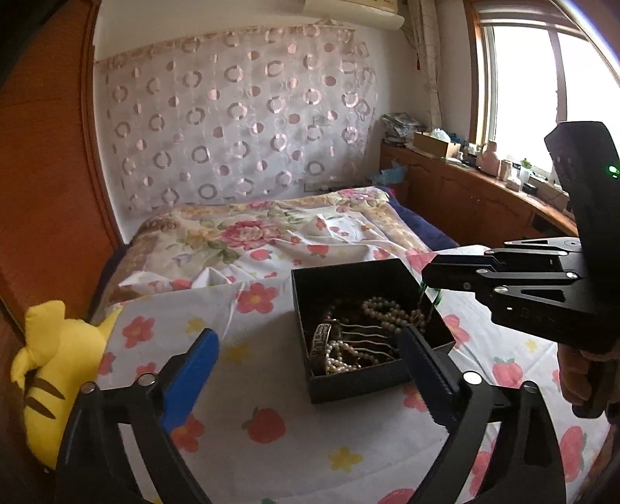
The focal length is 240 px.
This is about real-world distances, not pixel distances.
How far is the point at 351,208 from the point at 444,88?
158.6cm

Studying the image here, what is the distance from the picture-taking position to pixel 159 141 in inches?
55.27

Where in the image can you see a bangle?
[324,337]

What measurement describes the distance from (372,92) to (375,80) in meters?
0.127

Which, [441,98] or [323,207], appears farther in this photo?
[441,98]

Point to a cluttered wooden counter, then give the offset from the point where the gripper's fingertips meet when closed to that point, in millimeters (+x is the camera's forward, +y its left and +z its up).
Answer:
(484, 186), offset (957, -1048, 496)

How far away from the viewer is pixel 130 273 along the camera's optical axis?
0.698m

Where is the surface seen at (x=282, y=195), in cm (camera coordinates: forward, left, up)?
(201.2, 23.5, 59.4)

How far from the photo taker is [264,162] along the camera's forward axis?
1.804 metres

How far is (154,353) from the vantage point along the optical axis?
0.721 feet

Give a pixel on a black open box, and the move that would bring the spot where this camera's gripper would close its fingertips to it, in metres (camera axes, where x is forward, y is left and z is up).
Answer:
[388, 382], offset (0.053, -0.069, -0.069)

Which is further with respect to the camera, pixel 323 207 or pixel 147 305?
pixel 323 207

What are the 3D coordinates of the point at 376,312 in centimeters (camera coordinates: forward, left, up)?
(25.2, -7.3, -5.4)

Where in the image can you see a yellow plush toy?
[58, 372]

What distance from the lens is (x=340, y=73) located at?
149.5 cm

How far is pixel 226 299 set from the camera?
0.296 metres

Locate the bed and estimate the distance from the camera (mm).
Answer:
(252, 237), 972 mm

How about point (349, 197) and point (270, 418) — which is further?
point (349, 197)

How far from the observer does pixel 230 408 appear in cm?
17.9

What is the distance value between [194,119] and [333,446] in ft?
6.520

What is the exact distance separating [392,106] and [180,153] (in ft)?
6.233

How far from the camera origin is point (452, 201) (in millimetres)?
1378
